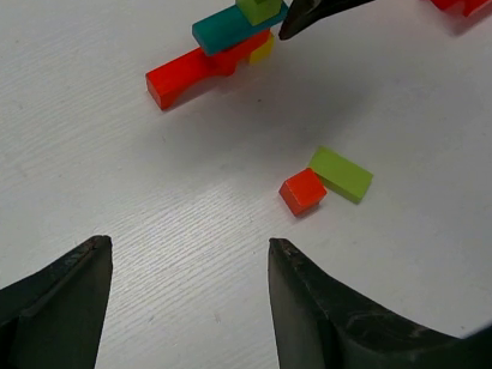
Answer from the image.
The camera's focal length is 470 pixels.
If a banner gradually covered the image from the bottom up, which of the yellow block at 262,49 or the lime green bar would be hidden first?
A: the yellow block
B: the lime green bar
B
Which arrow key, left or right, moves a cursor on this image from the yellow block at 262,49 toward the lime green bar?
A: right
B: left
A
From the camera's view, which way should the yellow block at 262,49 not be slid if it is meant to get closer to the lime green bar sideways: left or right?
A: left
B: right
A
